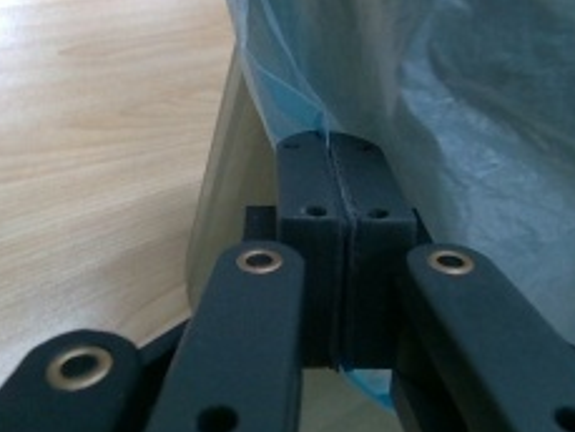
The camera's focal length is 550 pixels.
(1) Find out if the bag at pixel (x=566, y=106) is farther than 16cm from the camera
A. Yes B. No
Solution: B
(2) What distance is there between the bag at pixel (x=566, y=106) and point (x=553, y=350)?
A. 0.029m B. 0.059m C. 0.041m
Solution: B
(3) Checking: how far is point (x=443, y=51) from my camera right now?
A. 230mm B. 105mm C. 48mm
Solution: B
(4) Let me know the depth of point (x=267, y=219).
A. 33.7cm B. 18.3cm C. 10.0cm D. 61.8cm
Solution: C
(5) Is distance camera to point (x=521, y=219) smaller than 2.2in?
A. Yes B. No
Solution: B
